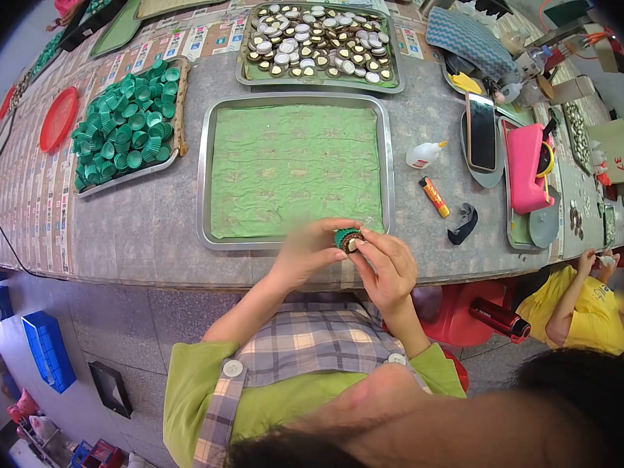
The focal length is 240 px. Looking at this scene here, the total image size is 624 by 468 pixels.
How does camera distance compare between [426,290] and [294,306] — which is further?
[426,290]

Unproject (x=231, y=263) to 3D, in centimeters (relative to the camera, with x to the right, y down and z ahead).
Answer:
(-13.1, 4.6, 37.5)

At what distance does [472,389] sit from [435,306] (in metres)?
1.003

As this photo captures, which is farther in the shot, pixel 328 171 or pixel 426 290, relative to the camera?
pixel 426 290

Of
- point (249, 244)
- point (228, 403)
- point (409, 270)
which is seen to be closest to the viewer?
point (228, 403)

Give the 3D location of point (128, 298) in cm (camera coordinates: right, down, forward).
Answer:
(-109.1, 36.8, 107.9)

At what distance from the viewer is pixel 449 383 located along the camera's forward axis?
0.235 metres

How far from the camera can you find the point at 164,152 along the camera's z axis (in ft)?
1.115

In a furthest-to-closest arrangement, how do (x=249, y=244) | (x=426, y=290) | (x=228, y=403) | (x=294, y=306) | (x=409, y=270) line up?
1. (x=426, y=290)
2. (x=294, y=306)
3. (x=249, y=244)
4. (x=409, y=270)
5. (x=228, y=403)

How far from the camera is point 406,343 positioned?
12.61 inches

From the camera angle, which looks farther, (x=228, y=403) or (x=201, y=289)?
(x=201, y=289)

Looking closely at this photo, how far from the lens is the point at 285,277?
0.295 metres

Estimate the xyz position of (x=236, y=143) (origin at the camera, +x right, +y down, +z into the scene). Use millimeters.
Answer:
(-127, -153, 371)

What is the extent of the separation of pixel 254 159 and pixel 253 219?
100 mm

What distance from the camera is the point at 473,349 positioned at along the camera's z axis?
1099 mm

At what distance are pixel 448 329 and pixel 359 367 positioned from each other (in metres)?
0.652

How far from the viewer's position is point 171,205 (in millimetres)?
368

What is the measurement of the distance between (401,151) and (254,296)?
0.336m

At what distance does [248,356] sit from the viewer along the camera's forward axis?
0.256 metres

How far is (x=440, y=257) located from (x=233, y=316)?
0.363 m

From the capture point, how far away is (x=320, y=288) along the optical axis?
390 mm

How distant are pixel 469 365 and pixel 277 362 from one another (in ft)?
4.868

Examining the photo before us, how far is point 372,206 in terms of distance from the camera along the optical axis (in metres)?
0.379
